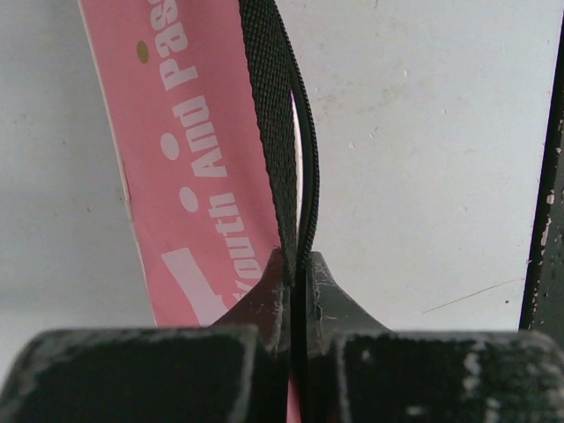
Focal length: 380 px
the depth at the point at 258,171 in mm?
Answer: Its depth is about 144 millimetres.
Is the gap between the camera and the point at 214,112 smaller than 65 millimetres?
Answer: No.
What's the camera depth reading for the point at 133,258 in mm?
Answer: It's roughly 247 millimetres from the lens.
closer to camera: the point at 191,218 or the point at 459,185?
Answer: The point at 191,218, it seems.
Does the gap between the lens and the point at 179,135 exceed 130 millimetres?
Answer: Yes.
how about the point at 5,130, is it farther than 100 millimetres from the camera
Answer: Yes.
